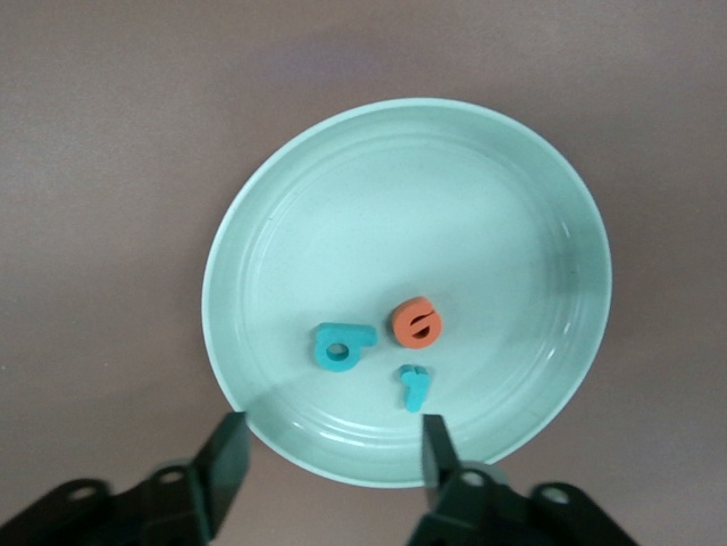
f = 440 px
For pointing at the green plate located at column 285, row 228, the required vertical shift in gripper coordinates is up.
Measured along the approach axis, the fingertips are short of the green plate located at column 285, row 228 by 5.6 centimeters.
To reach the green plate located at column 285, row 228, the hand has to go left.
